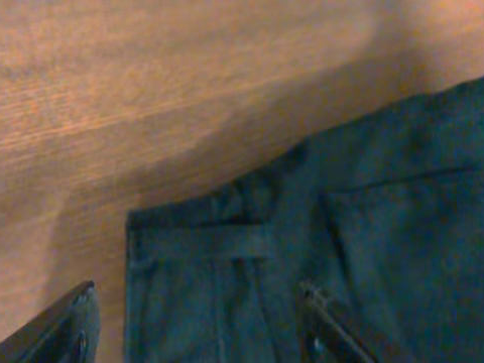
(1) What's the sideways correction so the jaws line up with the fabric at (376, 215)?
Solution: 101 millimetres right
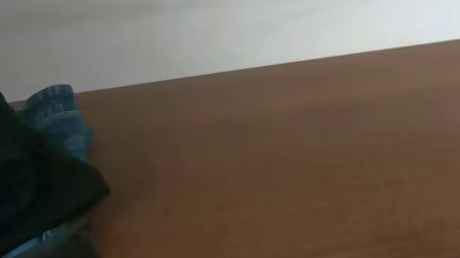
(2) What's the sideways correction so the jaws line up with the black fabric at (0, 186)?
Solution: 208 millimetres left
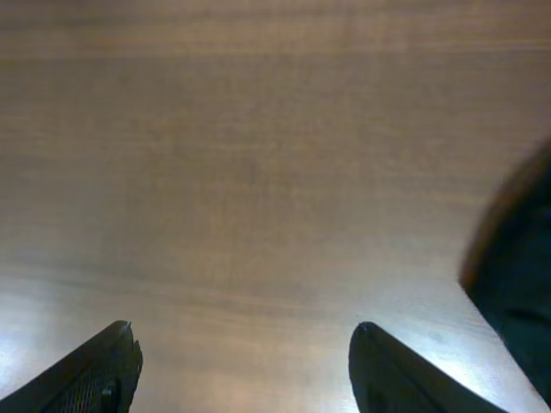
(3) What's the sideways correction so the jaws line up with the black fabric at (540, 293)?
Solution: 247 millimetres right
